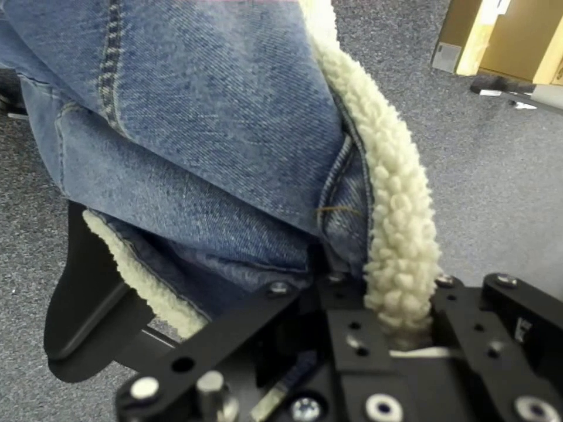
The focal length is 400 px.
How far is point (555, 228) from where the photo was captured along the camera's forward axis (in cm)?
399.4

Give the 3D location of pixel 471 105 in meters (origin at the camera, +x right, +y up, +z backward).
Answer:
(1.033, 0.576, -2.210)

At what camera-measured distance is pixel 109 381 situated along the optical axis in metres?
1.770

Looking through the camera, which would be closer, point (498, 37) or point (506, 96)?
point (498, 37)

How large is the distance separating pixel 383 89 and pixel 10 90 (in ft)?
4.592

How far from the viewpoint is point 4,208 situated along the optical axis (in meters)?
1.181

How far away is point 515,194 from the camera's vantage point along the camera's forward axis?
3.097 m

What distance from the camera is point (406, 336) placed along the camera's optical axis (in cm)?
11.5

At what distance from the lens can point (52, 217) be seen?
1.272 meters

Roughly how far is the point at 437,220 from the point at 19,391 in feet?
7.880

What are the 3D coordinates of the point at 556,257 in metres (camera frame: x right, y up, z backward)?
(2.990, -0.508, -4.461)

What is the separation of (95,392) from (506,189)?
2.909 m

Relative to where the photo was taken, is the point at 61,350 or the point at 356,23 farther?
the point at 356,23

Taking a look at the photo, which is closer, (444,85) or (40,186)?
(40,186)

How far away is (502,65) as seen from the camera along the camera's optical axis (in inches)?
68.55

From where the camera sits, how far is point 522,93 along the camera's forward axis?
2304mm

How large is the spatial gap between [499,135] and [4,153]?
2.588 metres
